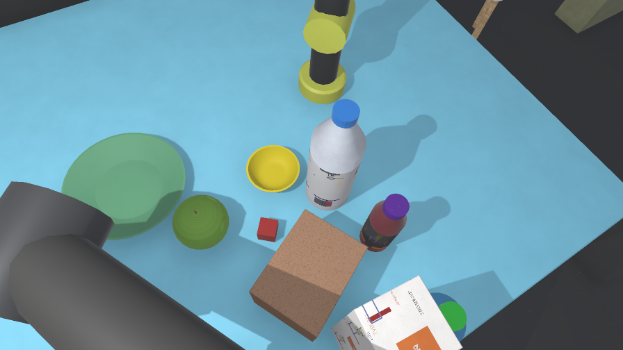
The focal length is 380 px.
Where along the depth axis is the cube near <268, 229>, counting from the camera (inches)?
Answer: About 21.4 in
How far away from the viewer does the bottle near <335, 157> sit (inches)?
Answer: About 17.7 in
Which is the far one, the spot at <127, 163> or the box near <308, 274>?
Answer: The spot at <127, 163>
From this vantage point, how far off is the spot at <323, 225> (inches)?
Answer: About 19.1 in
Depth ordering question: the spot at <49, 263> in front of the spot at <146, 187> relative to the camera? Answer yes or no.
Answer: Yes
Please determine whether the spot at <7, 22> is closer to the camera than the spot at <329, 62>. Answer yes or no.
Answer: No
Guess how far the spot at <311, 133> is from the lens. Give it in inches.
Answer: About 25.6 in
